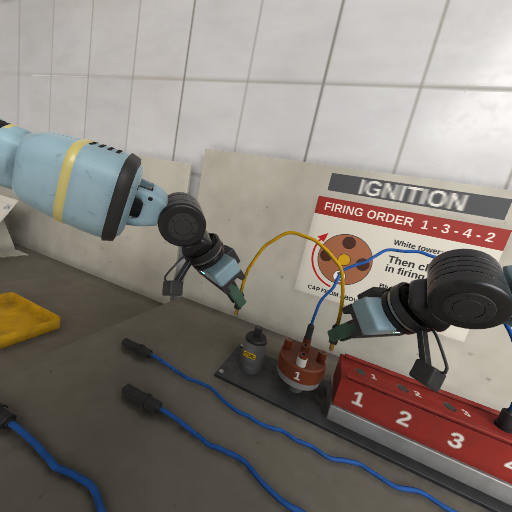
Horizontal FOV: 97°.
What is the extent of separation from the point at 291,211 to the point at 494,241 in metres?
0.508

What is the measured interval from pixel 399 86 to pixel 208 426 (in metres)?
0.912

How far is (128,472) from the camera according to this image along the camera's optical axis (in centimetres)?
30.8

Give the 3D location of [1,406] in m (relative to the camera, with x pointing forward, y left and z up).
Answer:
(0.335, 0.381, -0.225)

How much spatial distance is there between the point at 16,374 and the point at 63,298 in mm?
465

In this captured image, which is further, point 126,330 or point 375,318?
point 126,330

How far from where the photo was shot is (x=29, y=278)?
88.7cm

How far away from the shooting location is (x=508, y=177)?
0.546 m

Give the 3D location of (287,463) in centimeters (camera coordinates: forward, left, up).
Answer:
(36.4, -5.1, -33.7)

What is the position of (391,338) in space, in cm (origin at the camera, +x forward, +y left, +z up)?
(64.9, -39.3, -23.9)

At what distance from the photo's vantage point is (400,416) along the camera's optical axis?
0.413 m

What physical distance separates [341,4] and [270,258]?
74.5 centimetres

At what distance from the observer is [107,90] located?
932mm

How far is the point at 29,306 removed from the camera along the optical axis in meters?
0.685

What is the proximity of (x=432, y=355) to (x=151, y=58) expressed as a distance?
136.9cm

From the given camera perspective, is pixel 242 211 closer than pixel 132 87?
Yes

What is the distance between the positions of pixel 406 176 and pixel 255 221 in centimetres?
44.1

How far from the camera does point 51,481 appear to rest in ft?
0.926

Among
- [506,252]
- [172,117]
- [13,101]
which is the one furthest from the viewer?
[13,101]

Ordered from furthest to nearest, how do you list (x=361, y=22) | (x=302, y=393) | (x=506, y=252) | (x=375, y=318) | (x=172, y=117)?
(x=172, y=117) > (x=361, y=22) > (x=506, y=252) > (x=302, y=393) > (x=375, y=318)

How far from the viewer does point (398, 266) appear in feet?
2.035

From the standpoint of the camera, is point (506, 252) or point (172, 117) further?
point (172, 117)

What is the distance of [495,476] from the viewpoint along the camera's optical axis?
37.3 cm
